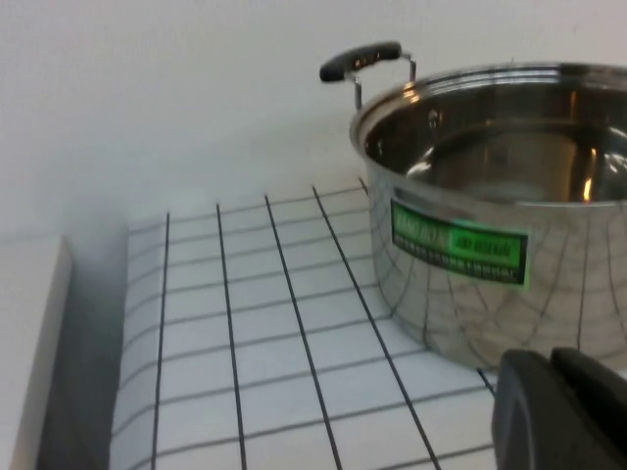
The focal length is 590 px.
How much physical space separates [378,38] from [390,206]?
0.262m

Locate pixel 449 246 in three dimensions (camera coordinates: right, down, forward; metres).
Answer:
(0.083, 0.002, 0.353)

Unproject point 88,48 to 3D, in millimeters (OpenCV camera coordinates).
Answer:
(-196, -173, 529)

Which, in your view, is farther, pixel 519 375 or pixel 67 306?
pixel 67 306

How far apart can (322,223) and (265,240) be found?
60 mm

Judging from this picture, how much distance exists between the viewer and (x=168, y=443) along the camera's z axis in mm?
364

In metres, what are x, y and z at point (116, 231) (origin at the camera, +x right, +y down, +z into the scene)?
(-0.202, -0.012, 0.621)

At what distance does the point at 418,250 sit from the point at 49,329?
0.322 m

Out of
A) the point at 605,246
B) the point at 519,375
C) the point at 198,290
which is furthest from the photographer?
the point at 198,290

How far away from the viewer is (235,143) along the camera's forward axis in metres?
0.598

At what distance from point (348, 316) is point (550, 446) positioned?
0.375m

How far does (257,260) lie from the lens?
1.750 ft

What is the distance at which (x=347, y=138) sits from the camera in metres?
0.619

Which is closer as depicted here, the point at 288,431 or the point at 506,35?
the point at 288,431

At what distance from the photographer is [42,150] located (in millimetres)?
565

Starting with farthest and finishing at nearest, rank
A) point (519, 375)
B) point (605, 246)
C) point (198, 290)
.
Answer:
point (198, 290), point (605, 246), point (519, 375)

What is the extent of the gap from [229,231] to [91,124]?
0.163m

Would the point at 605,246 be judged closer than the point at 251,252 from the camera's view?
Yes

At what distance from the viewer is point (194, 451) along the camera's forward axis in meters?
0.356

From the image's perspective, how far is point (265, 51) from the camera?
0.559 meters

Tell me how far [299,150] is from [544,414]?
0.545 m

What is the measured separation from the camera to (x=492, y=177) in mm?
518

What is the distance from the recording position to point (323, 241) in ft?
1.809
